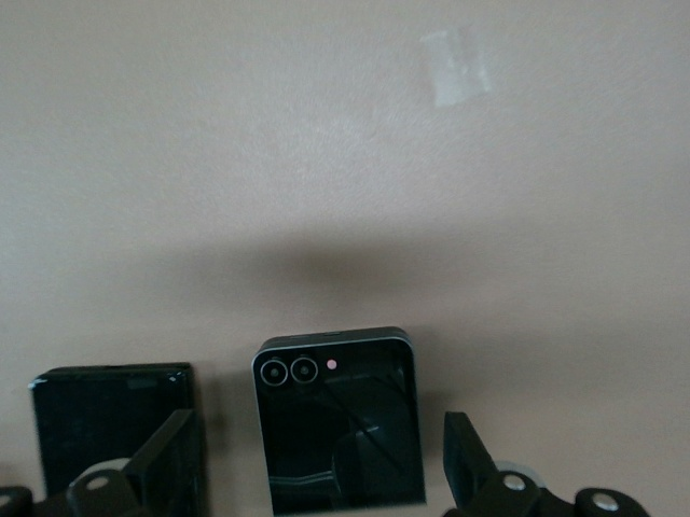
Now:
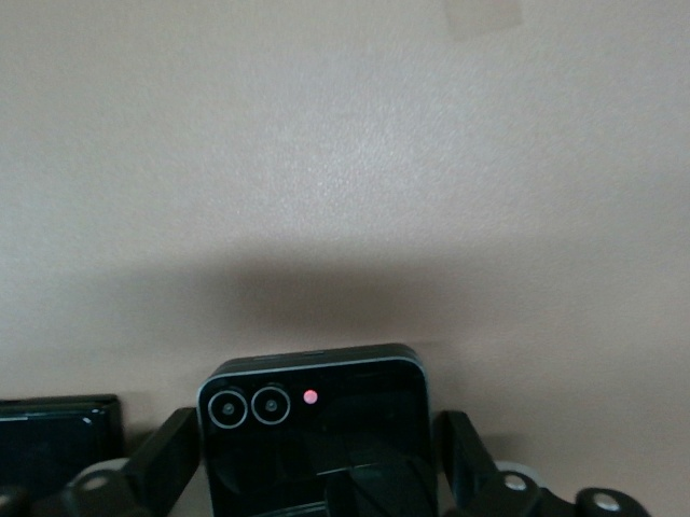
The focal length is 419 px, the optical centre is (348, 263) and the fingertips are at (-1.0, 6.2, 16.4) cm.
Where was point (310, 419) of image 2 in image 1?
[332, 380]
